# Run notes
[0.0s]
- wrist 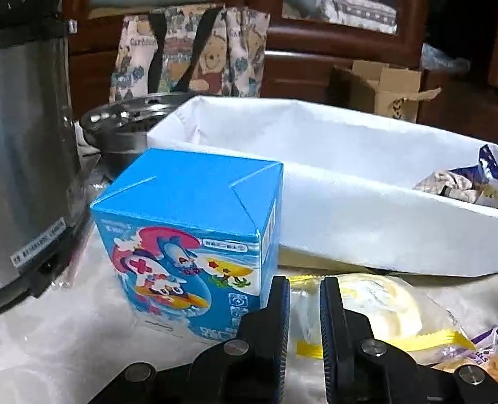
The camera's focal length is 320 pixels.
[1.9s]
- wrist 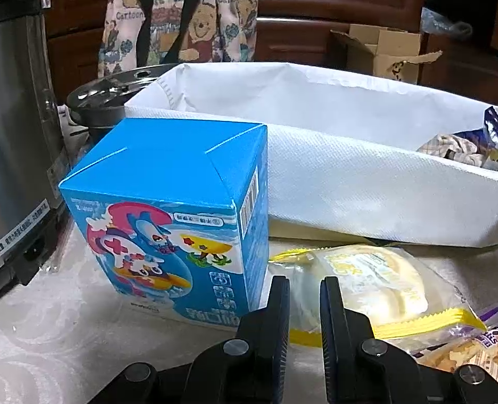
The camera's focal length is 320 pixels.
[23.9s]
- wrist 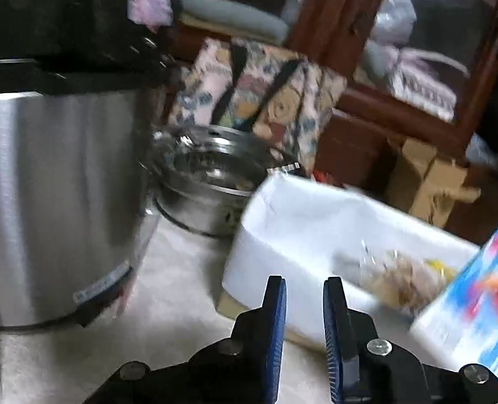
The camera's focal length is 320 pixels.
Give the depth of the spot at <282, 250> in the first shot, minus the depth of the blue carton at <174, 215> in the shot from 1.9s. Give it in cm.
9.1 centimeters
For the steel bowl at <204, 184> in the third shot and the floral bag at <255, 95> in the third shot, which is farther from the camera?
The floral bag
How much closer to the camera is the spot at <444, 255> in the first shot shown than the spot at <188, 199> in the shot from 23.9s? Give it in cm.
15.0 centimeters
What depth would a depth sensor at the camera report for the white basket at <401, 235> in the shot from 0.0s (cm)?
17.7 centimeters
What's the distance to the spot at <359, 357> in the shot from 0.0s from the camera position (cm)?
7.2 centimeters
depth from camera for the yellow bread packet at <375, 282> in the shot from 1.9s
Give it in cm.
14.4 centimeters
